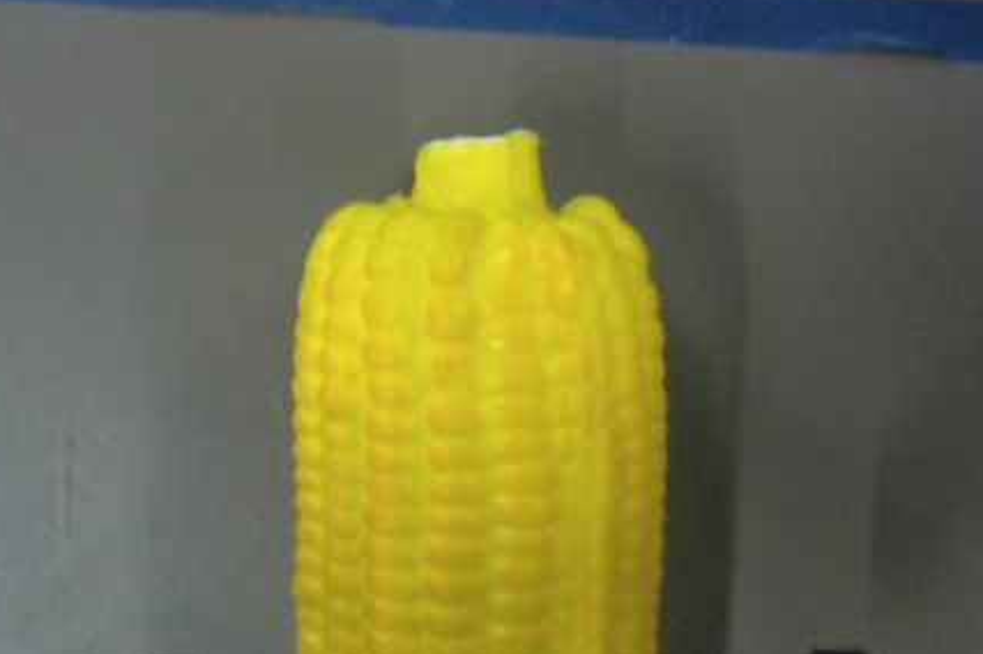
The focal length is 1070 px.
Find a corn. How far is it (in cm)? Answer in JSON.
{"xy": [482, 404], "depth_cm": 12.9}
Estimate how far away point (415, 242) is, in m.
0.133
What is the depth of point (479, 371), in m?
0.129
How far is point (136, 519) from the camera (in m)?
0.175
